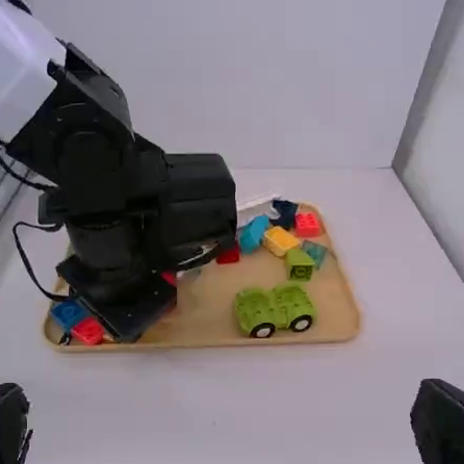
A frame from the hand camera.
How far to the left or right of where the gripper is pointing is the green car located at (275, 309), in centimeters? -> right by 6.3cm
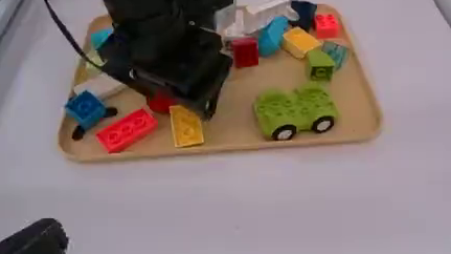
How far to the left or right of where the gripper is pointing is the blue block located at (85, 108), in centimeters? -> left by 20.4cm
